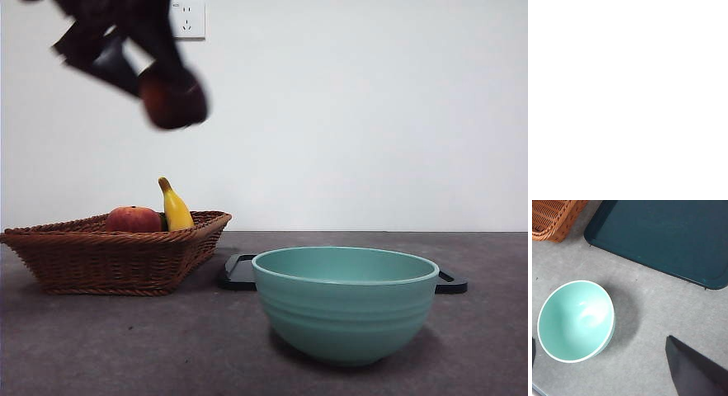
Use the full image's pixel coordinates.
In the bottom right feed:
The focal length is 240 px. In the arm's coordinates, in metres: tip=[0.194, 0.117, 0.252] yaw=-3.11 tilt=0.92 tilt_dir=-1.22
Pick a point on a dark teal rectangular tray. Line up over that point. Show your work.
Dark teal rectangular tray: pixel (675, 227)
Spot straight below the gripper: (666, 385)
Offset right in the picture ≈ 0.046 m
Offset up in the picture ≈ 0.240 m
Picture right, in the arm's axes = (cos(yaw), sin(yaw)) = (cos(-3.11), sin(-3.11)) = (-1.000, -0.032)
Picture up, in the arm's axes = (-sin(yaw), cos(yaw)) = (0.032, -1.000)
Move = offset right · picture right + offset up · picture up = 0.046 · (-1.000, -0.032) + 0.240 · (0.032, -1.000) = (-0.038, -0.241) m
New position = tip + move = (0.194, 0.117) + (-0.038, -0.241) = (0.156, -0.124) m
Distance to move = √((-0.038)² + (-0.241)²) = 0.244 m
Lined up before moving (within 0.02 m)? 0.244 ≥ 0.02, so no
